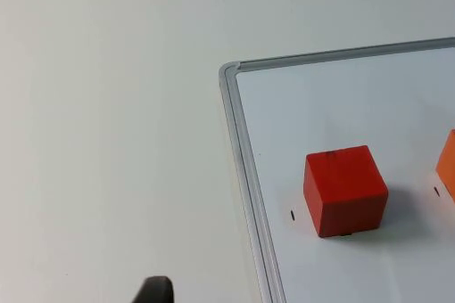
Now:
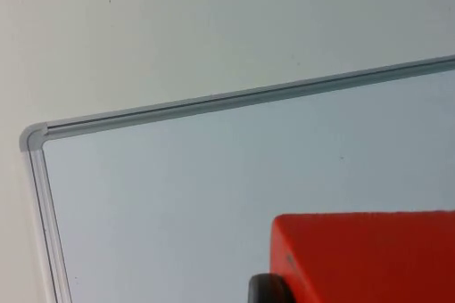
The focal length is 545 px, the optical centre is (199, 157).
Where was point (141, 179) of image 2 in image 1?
[313, 98]
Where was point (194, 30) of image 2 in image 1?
[360, 11]
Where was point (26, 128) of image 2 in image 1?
[224, 64]
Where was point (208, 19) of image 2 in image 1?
[373, 4]
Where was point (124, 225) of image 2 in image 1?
[299, 125]
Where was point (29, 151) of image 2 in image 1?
[226, 78]
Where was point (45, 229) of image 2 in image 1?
[236, 124]
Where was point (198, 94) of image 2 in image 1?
[364, 49]
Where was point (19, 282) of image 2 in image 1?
[215, 154]
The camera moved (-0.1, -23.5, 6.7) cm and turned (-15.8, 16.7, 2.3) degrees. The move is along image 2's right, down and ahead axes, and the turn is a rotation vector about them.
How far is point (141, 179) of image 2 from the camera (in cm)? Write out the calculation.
Same point in image 1: (313, 98)
Lens distortion: small
With the camera's turn undone = (313, 98) rotated by (15.8, -16.7, -2.3) degrees = (148, -63)
Shift in y = -63 - 179 = -242 px
Pixels from centre = -63 - 157 = -220 px
Depth = (focal length × move down - pixels from centre × move ahead) / shift = (545 × (-23.5) - (-220) × 6.7) / (-242) = (-12807.5 - (-1474)) / (-242) = -11333.5 / (-242) = 46.8 cm
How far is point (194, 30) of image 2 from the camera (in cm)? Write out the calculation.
Same point in image 1: (360, 11)
Lens distortion: small
With the camera's turn undone = (360, 11) rotated by (15.8, -16.7, -2.3) degrees = (195, -162)
Shift in y = -162 - 30 = -192 px
Pixels from centre = -162 - 157 = -319 px
Depth = (focal length × move down - pixels from centre × move ahead) / shift = (545 × (-23.5) - (-319) × 6.7) / (-192) = (-12807.5 - (-2137.3)) / (-192) = -10670.2 / (-192) = 55.6 cm
